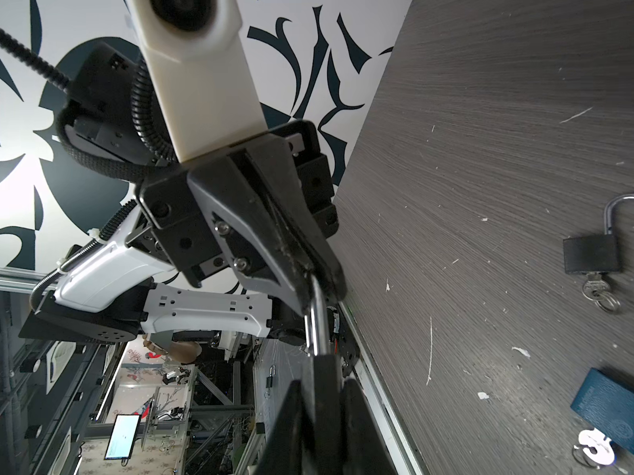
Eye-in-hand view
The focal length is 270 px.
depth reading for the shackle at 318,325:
8.5 cm.
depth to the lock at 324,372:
7.5 cm.
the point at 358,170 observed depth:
61.0 cm.
